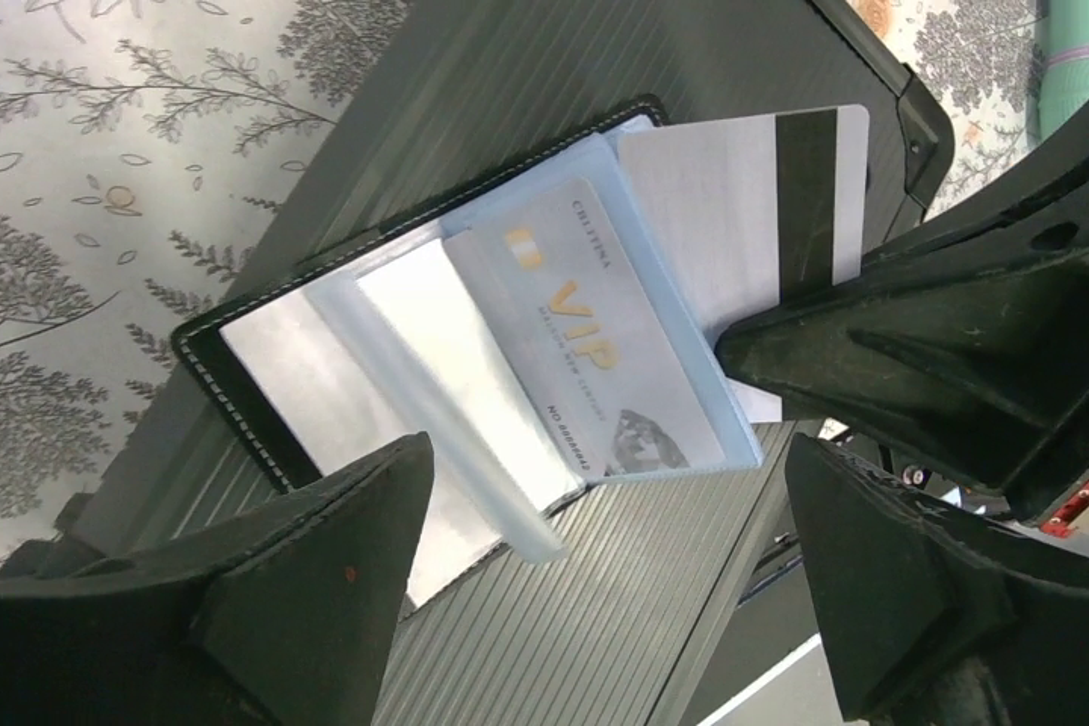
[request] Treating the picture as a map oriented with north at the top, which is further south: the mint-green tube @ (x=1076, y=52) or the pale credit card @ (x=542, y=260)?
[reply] the pale credit card
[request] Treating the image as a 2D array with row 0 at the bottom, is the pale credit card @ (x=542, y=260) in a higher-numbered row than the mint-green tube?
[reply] no
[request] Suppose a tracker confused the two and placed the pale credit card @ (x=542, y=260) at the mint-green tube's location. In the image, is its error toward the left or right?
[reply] right
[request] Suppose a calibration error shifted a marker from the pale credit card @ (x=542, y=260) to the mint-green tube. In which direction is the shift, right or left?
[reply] right
